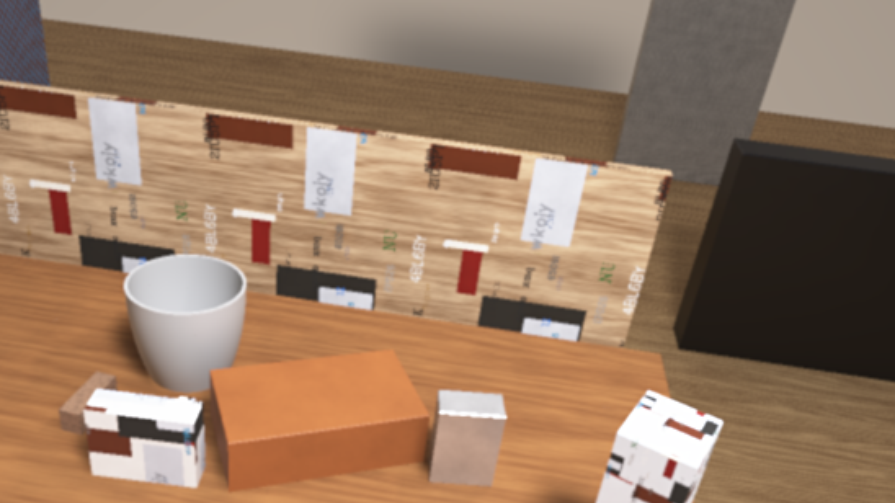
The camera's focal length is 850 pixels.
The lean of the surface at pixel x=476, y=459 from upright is 0°.
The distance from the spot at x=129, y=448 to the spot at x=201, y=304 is 24 cm.
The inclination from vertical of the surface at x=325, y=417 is 90°.
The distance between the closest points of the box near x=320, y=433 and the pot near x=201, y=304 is 3 cm.
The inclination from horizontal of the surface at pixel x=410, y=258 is 90°.
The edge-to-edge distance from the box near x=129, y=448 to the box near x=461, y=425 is 21 cm.
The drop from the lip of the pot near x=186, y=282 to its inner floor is 10 cm.
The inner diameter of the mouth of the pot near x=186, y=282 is 12 cm.
